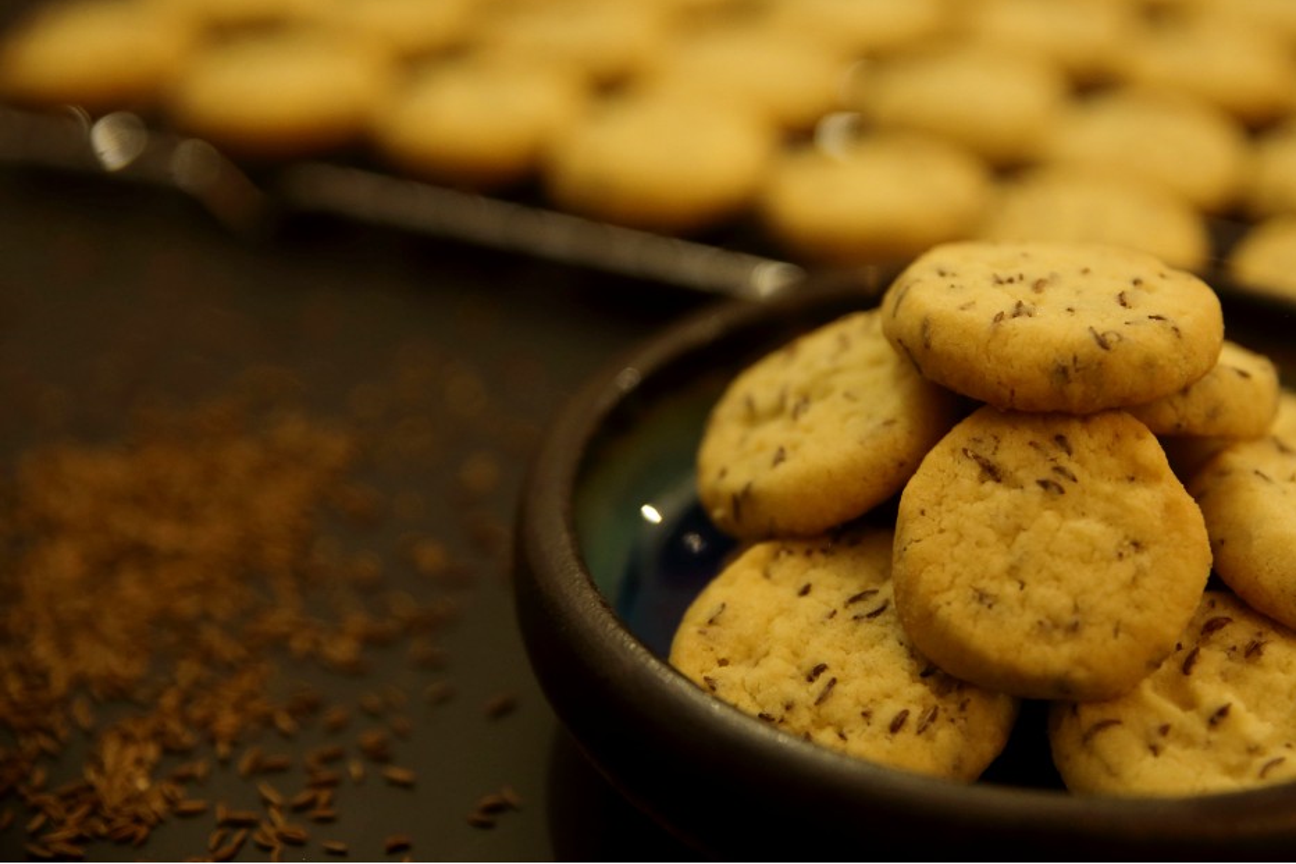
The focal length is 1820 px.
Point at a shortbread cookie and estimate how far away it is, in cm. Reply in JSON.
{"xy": [835, 658], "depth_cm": 23.5}
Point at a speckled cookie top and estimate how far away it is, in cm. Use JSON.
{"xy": [1053, 323], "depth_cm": 22.8}
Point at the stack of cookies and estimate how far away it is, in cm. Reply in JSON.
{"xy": [1053, 532], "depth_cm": 22.7}
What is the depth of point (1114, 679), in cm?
22.0
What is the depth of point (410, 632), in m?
0.315
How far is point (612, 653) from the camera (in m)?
0.225
